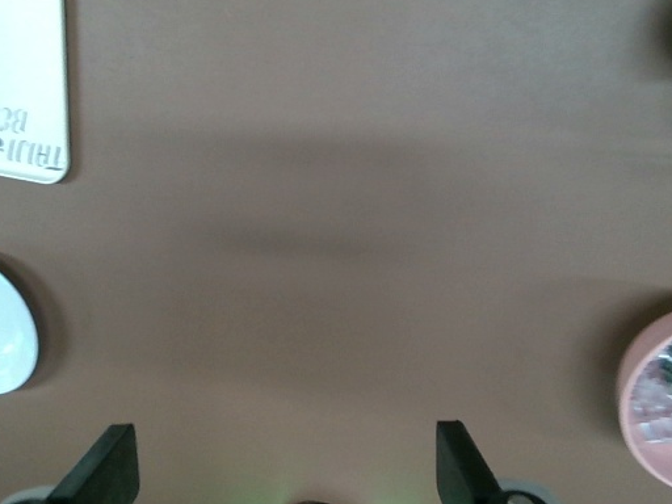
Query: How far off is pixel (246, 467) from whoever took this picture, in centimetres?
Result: 71.1
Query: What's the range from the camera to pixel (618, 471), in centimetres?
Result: 60.6
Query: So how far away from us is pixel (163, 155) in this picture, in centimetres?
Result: 59.0
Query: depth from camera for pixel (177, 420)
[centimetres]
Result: 70.9
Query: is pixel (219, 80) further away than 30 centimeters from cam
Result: yes
